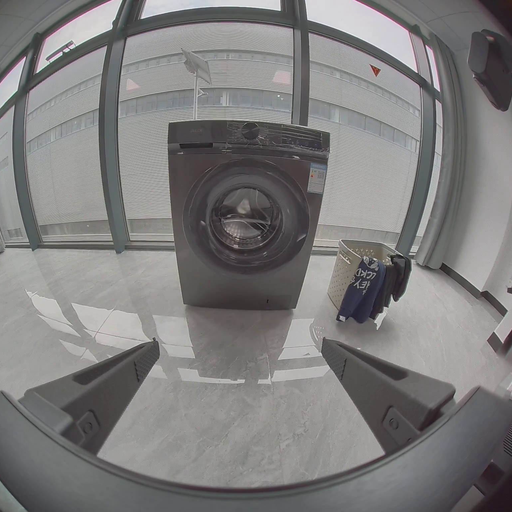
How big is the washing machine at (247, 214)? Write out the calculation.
Actual size ≈ 58.2 cm
Edge pixels: (171, 211), (318, 218)
Apparent size = √((318 − 171)² + (218 − 211)²) = 147 px
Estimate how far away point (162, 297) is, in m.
0.94
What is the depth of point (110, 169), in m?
1.13
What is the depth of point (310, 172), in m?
0.57
